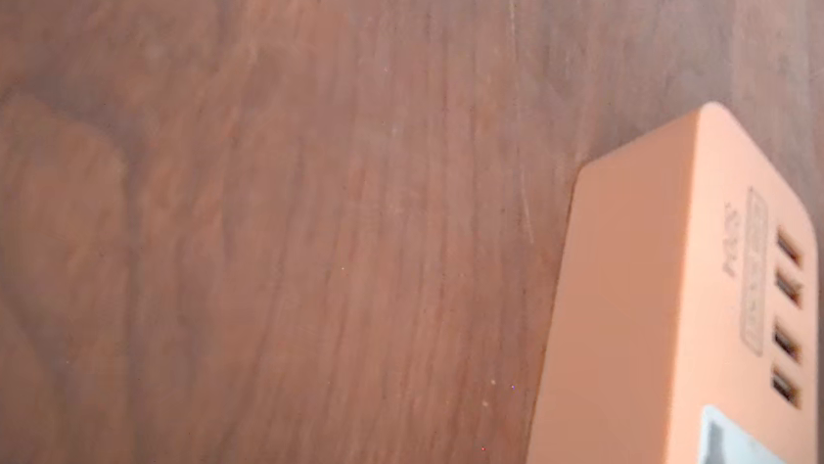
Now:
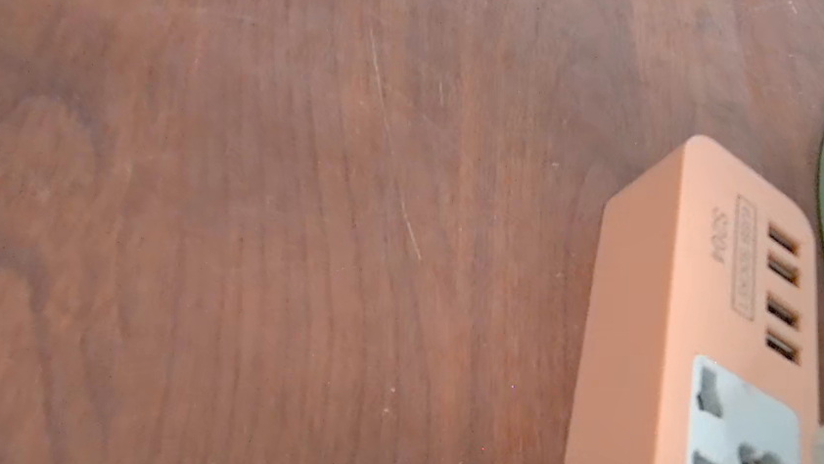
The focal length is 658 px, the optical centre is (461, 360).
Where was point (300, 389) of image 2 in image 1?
[405, 361]
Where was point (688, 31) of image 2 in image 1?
[773, 73]
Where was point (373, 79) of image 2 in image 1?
[508, 28]
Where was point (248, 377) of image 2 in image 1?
[353, 335]
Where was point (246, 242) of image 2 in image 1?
[367, 174]
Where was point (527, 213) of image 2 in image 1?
hidden
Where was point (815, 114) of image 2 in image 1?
out of view
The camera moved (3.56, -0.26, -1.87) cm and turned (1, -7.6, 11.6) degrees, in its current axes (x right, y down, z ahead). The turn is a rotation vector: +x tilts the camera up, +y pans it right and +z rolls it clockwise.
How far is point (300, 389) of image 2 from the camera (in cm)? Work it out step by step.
Match in image 1: (405, 361)
Lens distortion: small
With the camera's turn undone = (405, 361) rotated by (-1, 7.6, -11.6) degrees = (494, 375)
Parallax in x = 494 − 300 = 194 px
Pixels from centre = 494 − 461 = 33 px
Depth = (focal length × move right − pixels from centre × move ahead) ÷ parallax = (658 × 3.56 − 33 × (-1.87)) ÷ 194 = (2342.48 − (-61.71)) ÷ 194 = 2404.19 ÷ 194 = 12.4 cm
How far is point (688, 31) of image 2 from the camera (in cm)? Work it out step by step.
Match in image 1: (773, 73)
Lens distortion: small, but non-square pixels can throw off triangulation
Depth by eye ≈ 23.1 cm
